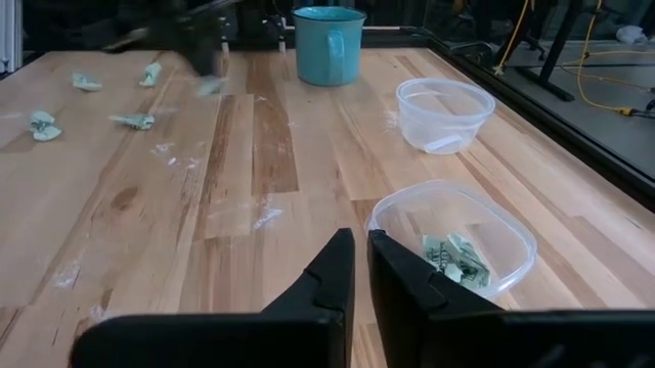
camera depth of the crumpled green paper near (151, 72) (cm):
49.6
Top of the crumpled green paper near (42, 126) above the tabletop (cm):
2.0
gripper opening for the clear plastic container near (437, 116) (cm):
8.7
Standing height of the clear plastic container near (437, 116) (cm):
5.2
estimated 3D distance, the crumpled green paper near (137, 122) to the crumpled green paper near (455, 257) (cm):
37.8
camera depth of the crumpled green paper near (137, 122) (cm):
39.1
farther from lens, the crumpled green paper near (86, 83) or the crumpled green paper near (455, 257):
crumpled green paper near (86, 83)
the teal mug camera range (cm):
46.1
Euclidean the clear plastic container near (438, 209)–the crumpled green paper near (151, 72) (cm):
46.0
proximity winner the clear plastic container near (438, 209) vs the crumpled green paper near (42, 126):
clear plastic container
